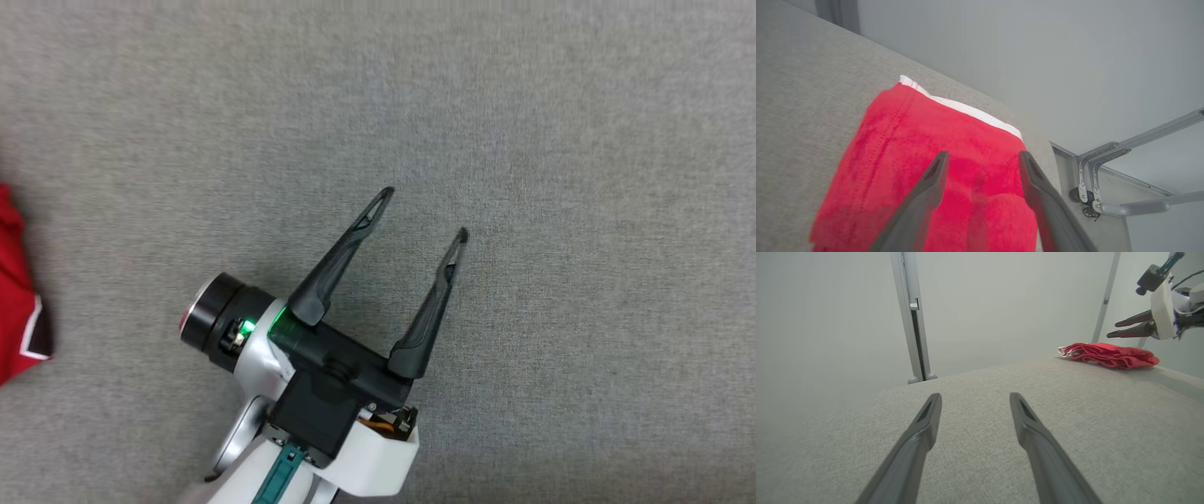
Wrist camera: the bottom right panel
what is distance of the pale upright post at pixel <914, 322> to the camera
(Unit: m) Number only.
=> 0.575
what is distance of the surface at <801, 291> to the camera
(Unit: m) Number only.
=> 0.399
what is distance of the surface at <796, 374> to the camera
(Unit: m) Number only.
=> 0.458
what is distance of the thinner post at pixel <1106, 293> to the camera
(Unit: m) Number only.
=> 0.945
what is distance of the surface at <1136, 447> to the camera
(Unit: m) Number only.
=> 0.166
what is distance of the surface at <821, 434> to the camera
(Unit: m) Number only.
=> 0.191
